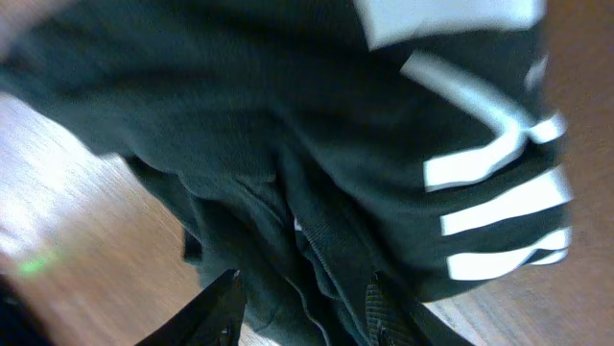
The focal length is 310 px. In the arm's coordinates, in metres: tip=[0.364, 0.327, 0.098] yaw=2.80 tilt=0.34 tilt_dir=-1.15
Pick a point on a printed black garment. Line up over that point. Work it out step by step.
Printed black garment: pixel (336, 203)
Going straight down, the gripper lands at: (322, 245)
Gap right in the image ~ 0.004 m
Gap up in the image ~ 0.016 m
Image right, in the arm's axes = (cos(yaw), sin(yaw)) = (cos(2.80), sin(2.80)) = (-0.942, 0.335)
Image up, in the arm's axes = (-sin(yaw), cos(yaw)) = (-0.335, -0.942)
Move = gap right * image right + gap up * image up = 0.004 * (-0.942, 0.335) + 0.016 * (-0.335, -0.942) = (-0.009, -0.014) m
New position = tip + move = (0.364, 0.327) + (-0.009, -0.014) = (0.355, 0.313) m
Length of the move = sqrt((-0.009)**2 + (-0.014)**2) = 0.017 m
Lined up already (within 0.02 m)? 0.017 < 0.02, so yes
